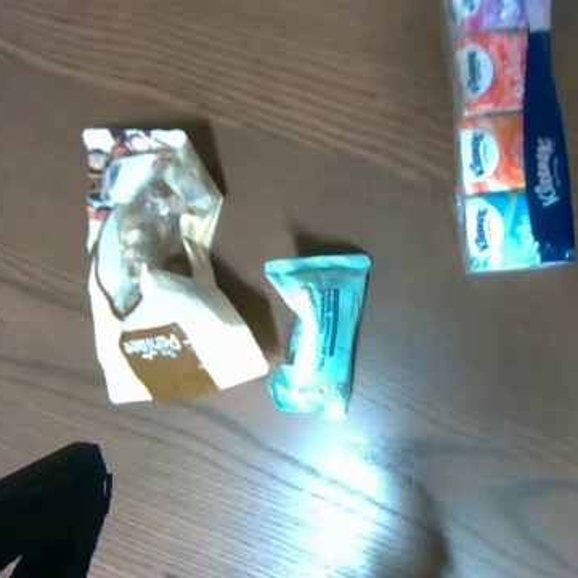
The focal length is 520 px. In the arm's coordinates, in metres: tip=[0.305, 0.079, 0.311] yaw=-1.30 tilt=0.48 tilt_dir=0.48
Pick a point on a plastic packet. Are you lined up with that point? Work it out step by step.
Plastic packet: pixel (177, 345)
Going straight down, the gripper lands at: (394, 337)
Error right in the picture ≈ -0.162 m
Error up in the picture ≈ -0.007 m
Picture right, in the arm's axes = (cos(yaw), sin(yaw)) = (cos(-1.30), sin(-1.30)) = (0.267, -0.964)
Picture up, in the arm's axes = (-sin(yaw), cos(yaw)) = (0.964, 0.267)
Move = error right × picture right + error up × picture up = -0.162 × (0.267, -0.964) + (-0.007) × (0.964, 0.267) = (-0.050, 0.154) m
Target = tip + move = (0.305, 0.079) + (-0.050, 0.154) = (0.255, 0.233) m
Distance to move = √((-0.050)² + 0.154²) = 0.162 m
Lined up (within 0.02 m)? 0.162 ≥ 0.02, so no
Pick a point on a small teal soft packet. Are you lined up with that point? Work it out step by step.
Small teal soft packet: pixel (320, 283)
Going straight down, the gripper lands at: (394, 337)
Error right in the picture ≈ -0.053 m
Error up in the picture ≈ 0.042 m
Picture right, in the arm's axes = (cos(yaw), sin(yaw)) = (cos(-1.30), sin(-1.30)) = (0.267, -0.964)
Picture up, in the arm's axes = (-sin(yaw), cos(yaw)) = (0.964, 0.267)
Move = error right × picture right + error up × picture up = -0.053 × (0.267, -0.964) + 0.042 × (0.964, 0.267) = (0.026, 0.062) m
Target = tip + move = (0.305, 0.079) + (0.026, 0.062) = (0.331, 0.141) m
Distance to move = √(0.026² + 0.062²) = 0.067 m
Lined up (within 0.02 m)? 0.067 ≥ 0.02, so no
